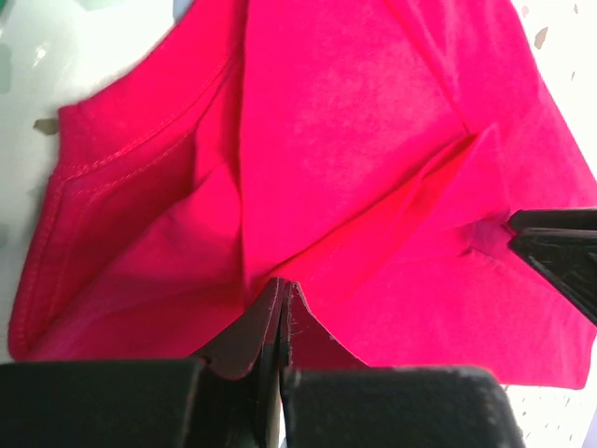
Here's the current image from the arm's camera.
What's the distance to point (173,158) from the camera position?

13.8 cm

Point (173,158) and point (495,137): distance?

20.6 cm

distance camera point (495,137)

23.9 cm

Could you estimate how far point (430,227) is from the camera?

21.9 cm

